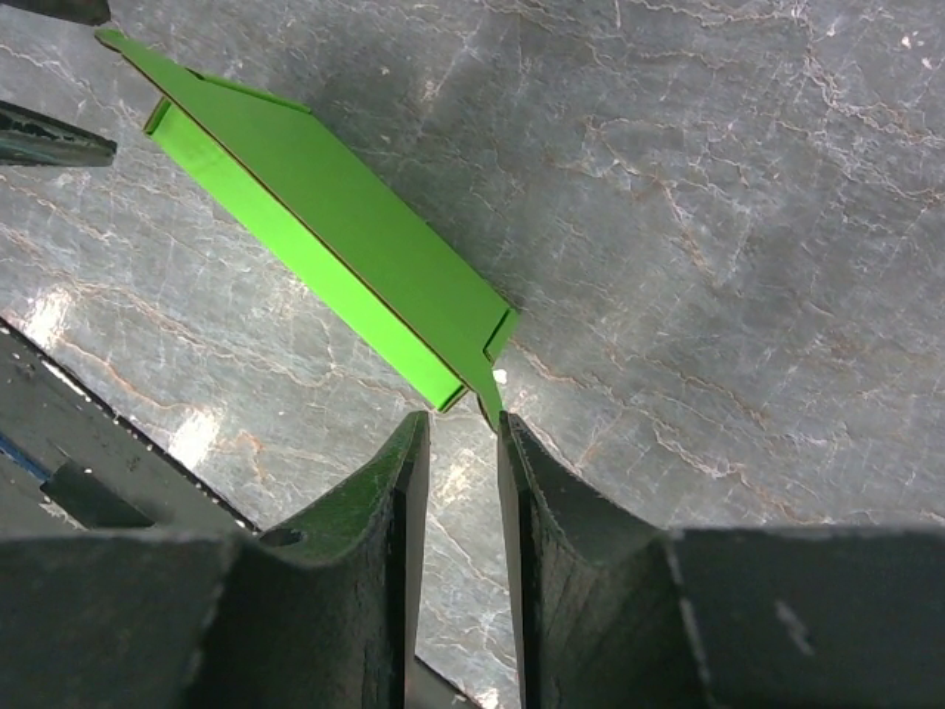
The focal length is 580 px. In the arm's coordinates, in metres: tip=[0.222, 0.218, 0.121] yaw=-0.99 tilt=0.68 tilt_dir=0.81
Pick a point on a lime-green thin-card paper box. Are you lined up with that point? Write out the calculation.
Lime-green thin-card paper box: pixel (251, 146)
Going straight down, the gripper lands at: (506, 343)
Error right in the image ≈ -0.065 m
Error up in the image ≈ 0.072 m
Image right, in the arm's axes = (cos(yaw), sin(yaw)) = (cos(-0.99), sin(-0.99)) = (0.549, -0.836)
Image up, in the arm's axes = (-sin(yaw), cos(yaw)) = (0.836, 0.549)
Move = error right · image right + error up · image up = -0.065 · (0.549, -0.836) + 0.072 · (0.836, 0.549) = (0.025, 0.094) m
New position = tip + move = (0.222, 0.218) + (0.025, 0.094) = (0.247, 0.312) m
Distance to move = √(0.025² + 0.094²) = 0.097 m
Lined up (within 0.02 m)? 0.097 ≥ 0.02, so no
